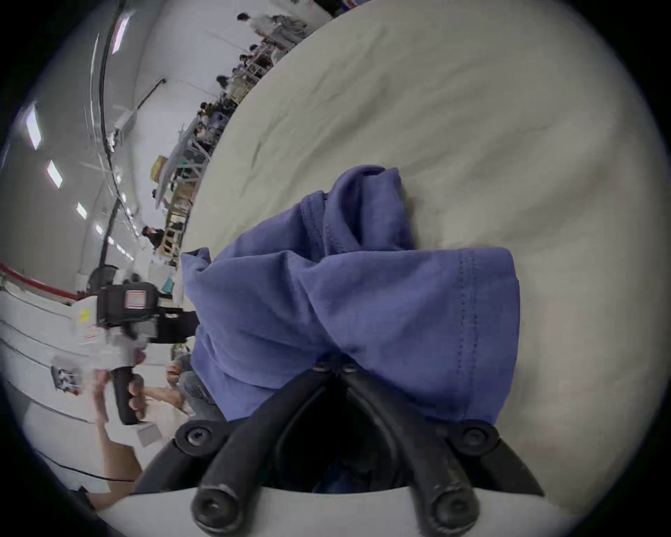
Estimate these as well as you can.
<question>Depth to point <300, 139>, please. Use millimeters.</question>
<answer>182 millimeters</answer>
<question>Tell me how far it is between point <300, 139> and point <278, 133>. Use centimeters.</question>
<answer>8.4 centimeters</answer>
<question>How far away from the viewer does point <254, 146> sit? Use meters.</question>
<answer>0.292 meters</answer>
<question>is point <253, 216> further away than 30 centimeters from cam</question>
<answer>No</answer>
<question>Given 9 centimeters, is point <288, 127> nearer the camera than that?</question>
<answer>No</answer>
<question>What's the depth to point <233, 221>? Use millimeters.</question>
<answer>259 millimeters</answer>
